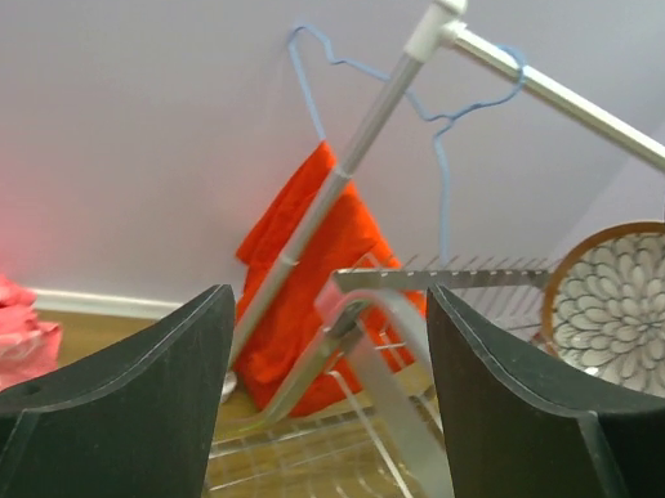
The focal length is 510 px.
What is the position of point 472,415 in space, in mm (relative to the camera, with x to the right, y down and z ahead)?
(27, 32, 96)

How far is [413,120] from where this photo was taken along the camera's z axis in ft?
2.342

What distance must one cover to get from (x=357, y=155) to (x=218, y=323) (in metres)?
0.390

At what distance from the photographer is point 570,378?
7.8 cm

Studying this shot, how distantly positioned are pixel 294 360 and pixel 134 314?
0.275 meters

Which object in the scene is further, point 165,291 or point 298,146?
point 165,291

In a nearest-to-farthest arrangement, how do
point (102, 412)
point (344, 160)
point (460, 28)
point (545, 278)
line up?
point (102, 412) < point (460, 28) < point (344, 160) < point (545, 278)

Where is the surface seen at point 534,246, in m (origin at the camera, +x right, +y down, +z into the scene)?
(0.406, -0.006, 1.000)

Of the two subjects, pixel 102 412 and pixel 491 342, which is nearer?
pixel 102 412

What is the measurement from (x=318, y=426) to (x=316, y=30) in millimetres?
505

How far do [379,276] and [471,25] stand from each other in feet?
1.337

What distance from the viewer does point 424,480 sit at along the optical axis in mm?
309

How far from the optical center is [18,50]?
0.515 meters

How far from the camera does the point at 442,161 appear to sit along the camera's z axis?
0.779 m

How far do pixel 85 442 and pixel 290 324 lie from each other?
56.0 centimetres

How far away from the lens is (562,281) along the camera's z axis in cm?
55.0

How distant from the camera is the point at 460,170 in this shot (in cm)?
80.4

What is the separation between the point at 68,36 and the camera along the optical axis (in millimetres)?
519

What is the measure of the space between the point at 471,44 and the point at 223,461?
21.84 inches

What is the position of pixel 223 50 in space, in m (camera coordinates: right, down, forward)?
(-0.125, -0.228, 0.575)

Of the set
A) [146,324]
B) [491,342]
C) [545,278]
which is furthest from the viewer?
[146,324]

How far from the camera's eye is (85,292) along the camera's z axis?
73.7cm

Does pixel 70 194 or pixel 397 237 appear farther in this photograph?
pixel 397 237
